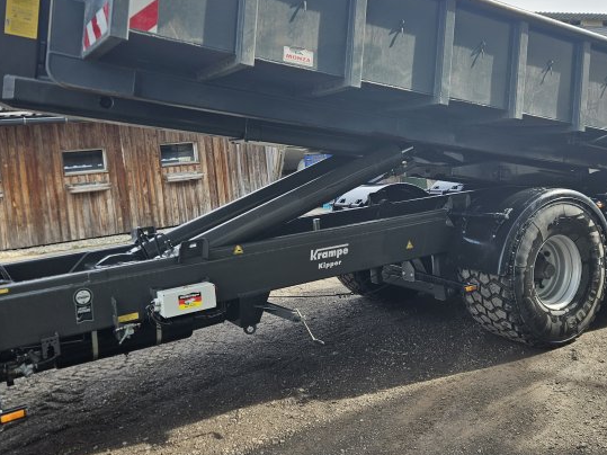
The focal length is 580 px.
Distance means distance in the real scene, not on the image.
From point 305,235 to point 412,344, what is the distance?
1.59 meters

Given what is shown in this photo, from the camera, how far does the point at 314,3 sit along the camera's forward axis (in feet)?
10.7

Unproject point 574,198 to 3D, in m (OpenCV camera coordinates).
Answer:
(2.20, -0.24, 4.69)

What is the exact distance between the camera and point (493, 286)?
170 inches

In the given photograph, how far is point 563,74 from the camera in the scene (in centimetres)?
453

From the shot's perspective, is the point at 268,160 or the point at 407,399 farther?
the point at 268,160

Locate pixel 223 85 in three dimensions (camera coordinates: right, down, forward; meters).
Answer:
(-0.49, -0.87, 3.48)

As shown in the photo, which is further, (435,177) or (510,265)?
(435,177)

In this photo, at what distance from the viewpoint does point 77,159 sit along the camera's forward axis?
40.9 feet

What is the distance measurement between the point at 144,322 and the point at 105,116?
128 centimetres

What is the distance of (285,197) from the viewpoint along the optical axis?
12.9ft

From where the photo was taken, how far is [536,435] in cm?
331

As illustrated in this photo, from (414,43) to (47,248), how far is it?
1073 cm

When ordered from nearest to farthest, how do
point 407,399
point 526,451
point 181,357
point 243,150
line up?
point 526,451 < point 407,399 < point 181,357 < point 243,150

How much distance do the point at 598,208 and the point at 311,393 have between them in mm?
2878

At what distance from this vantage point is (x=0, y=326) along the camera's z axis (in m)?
2.91

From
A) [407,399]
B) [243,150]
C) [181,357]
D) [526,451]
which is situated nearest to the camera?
[526,451]

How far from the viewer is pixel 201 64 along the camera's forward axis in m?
3.23

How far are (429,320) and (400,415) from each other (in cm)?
191

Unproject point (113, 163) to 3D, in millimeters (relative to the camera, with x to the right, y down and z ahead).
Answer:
(-4239, -1424, 12776)

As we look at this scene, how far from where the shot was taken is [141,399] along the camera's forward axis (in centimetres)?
399

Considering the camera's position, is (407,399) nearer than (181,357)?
Yes

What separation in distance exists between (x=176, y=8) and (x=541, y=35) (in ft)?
9.44
